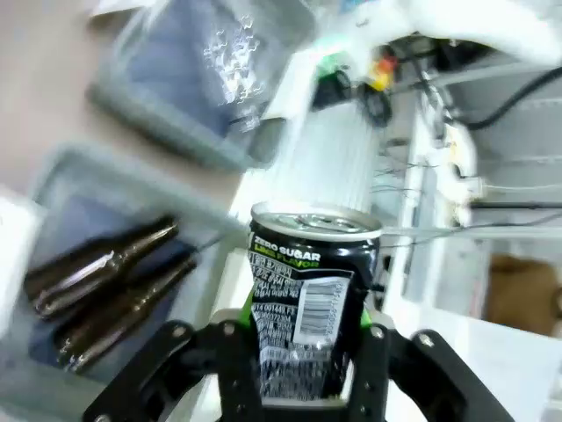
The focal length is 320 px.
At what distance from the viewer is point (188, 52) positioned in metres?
0.380

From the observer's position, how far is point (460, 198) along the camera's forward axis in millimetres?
1139

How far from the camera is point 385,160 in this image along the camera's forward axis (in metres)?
0.987

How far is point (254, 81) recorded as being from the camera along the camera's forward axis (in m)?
0.446

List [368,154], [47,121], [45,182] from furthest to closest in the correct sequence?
1. [368,154]
2. [47,121]
3. [45,182]

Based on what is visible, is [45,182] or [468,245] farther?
[468,245]

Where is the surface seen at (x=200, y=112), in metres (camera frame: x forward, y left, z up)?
(0.397, 0.106, 0.135)

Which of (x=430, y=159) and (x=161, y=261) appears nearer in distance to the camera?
(x=161, y=261)

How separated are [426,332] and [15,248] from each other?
28.3cm

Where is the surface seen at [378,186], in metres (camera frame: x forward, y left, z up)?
(0.953, -0.303, 0.089)

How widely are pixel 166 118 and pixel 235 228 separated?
0.132 metres

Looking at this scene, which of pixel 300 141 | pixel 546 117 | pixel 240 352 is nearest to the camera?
pixel 240 352

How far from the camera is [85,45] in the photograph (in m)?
0.290

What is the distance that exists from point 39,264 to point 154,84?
0.251 meters

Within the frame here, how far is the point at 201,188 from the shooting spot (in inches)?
16.11

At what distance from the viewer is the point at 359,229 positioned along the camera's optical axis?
10.7 cm

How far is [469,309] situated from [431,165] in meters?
0.495

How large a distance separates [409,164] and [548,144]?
217.1 cm

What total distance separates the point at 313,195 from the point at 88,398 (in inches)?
24.25

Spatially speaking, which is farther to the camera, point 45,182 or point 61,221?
point 61,221

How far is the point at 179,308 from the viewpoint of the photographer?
1.198 ft

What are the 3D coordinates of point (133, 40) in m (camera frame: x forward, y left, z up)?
(0.300, 0.169, 0.201)

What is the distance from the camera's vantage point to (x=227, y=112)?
1.390 ft
